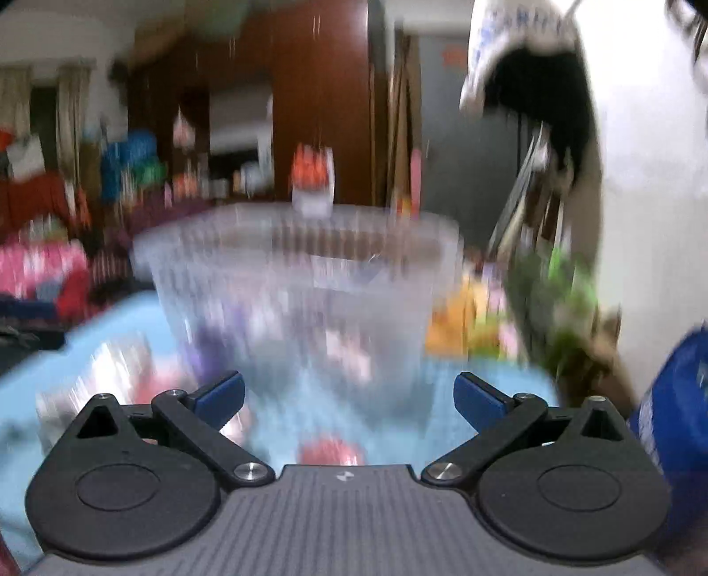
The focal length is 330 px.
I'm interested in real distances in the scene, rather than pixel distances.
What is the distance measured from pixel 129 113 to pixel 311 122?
90.49 inches

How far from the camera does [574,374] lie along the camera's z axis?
59.6 centimetres

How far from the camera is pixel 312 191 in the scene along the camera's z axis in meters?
2.326

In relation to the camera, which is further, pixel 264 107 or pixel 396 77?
pixel 264 107

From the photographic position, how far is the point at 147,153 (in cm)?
249.8

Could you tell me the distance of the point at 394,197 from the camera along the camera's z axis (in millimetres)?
2437

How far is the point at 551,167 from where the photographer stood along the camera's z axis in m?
0.995

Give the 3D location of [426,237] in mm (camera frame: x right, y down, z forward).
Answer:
(79, -61, 333)

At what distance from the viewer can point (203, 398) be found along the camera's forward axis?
4.00 inches

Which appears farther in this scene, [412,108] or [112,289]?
[412,108]

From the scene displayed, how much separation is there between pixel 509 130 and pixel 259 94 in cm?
223.8

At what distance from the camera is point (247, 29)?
77.44 inches

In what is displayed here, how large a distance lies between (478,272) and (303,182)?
1.475 metres

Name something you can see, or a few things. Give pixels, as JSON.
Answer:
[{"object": "blue bag", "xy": [677, 398]}, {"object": "basket", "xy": [300, 266]}]

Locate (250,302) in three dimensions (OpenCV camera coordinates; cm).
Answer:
(-7.2, 0.5, 23.0)

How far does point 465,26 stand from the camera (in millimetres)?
1929

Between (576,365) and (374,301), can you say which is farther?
(576,365)

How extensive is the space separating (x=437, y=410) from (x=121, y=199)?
10.913 ft
